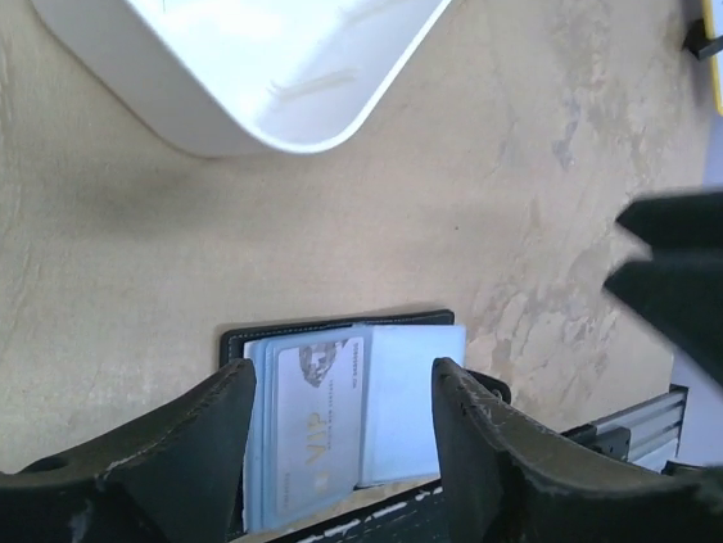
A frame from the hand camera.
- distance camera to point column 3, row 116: 16.8 centimetres
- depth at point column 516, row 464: 7.2 centimetres
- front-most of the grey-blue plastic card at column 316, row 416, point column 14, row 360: point column 14, row 360
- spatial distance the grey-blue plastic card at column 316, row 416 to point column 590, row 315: 32.3 centimetres
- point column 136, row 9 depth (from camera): 11.7 centimetres
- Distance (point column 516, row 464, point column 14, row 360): 18.1 centimetres
